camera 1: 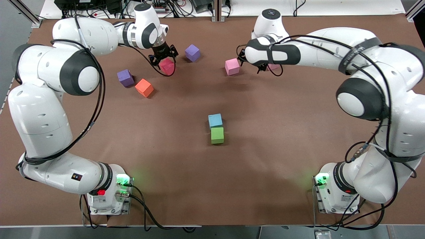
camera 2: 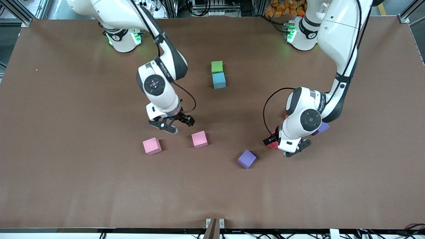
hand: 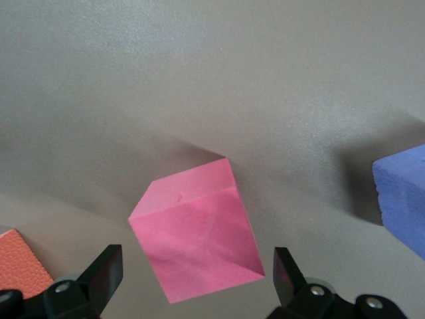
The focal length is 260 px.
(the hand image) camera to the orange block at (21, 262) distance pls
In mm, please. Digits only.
197
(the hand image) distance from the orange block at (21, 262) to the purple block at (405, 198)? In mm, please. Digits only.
278
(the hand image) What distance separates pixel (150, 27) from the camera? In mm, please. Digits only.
166
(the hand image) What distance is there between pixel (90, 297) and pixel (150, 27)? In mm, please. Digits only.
157
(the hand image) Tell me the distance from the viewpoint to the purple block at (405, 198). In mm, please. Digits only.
162
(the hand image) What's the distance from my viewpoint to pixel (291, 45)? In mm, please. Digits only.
169
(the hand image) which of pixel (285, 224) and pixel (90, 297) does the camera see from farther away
pixel (285, 224)
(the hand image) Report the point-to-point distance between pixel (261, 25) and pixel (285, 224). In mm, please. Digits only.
146
